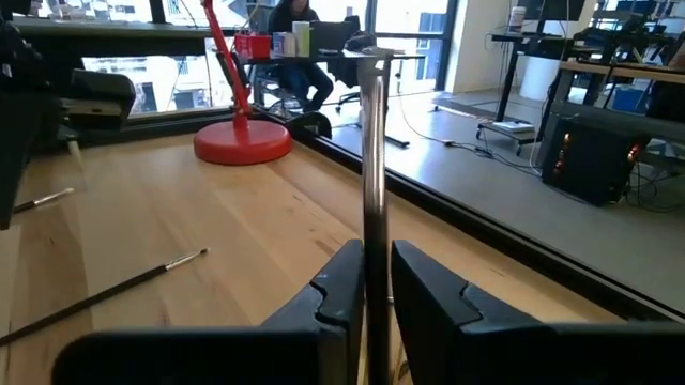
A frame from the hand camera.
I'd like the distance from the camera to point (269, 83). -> 323 cm
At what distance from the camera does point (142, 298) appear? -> 26 cm
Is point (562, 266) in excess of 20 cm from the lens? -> yes
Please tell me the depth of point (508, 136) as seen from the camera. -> 334 cm
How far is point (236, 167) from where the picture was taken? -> 49 cm
